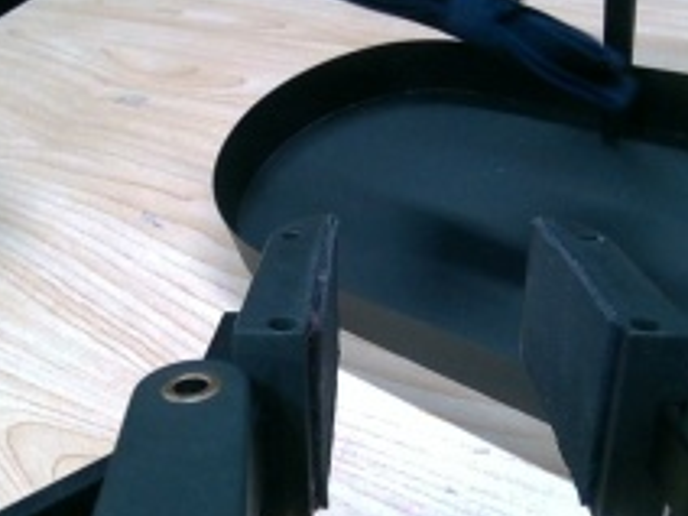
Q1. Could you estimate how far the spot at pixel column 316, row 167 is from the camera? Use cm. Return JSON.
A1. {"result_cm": 34.2}

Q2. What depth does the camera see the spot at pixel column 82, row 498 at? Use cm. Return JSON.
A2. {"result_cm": 7.0}

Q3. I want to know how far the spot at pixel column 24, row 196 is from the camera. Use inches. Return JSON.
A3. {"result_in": 15.2}

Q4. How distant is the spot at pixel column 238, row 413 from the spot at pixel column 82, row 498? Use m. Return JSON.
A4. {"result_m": 0.017}

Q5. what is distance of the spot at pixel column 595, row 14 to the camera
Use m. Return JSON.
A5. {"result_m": 0.386}

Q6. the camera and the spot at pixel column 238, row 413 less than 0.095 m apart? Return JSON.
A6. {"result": true}

